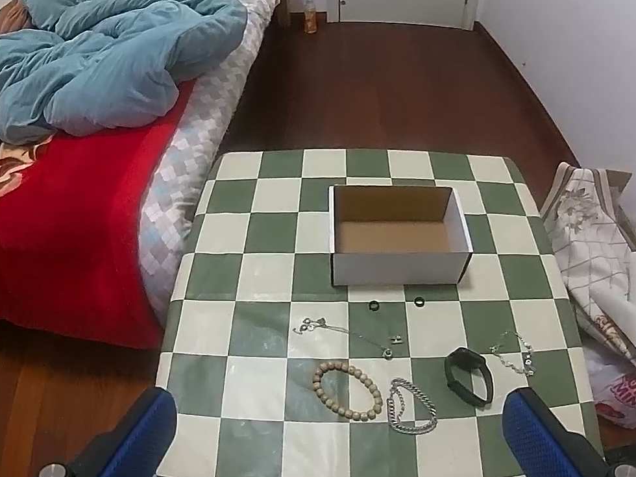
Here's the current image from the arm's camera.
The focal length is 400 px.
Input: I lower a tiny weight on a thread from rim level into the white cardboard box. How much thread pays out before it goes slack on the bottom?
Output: roughly 0.070 m
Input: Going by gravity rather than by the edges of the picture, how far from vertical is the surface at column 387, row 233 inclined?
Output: roughly 89°
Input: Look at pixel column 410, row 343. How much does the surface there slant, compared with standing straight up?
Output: roughly 90°
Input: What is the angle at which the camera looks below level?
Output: roughly 51°
